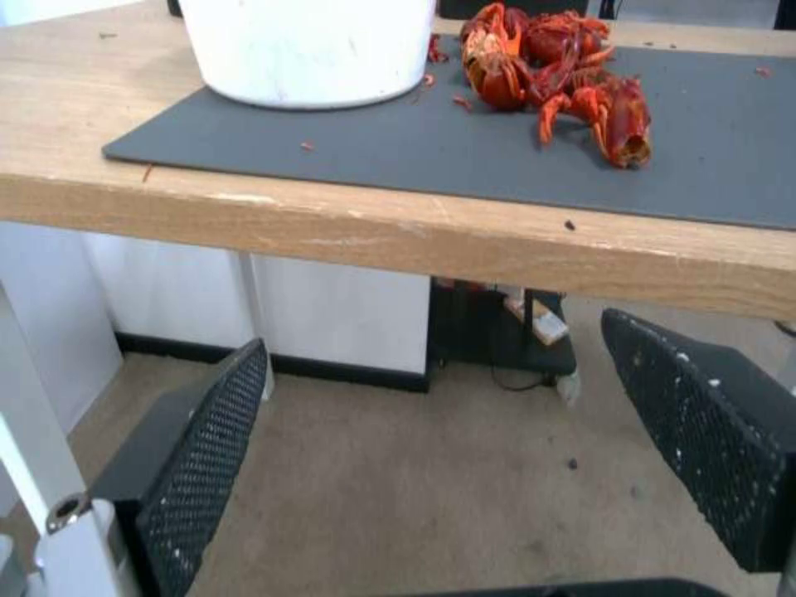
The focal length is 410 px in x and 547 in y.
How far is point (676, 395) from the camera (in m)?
0.09
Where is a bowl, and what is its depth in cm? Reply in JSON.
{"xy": [308, 48], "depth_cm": 25.9}
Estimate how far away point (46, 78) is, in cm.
32.8
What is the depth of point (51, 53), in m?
0.39
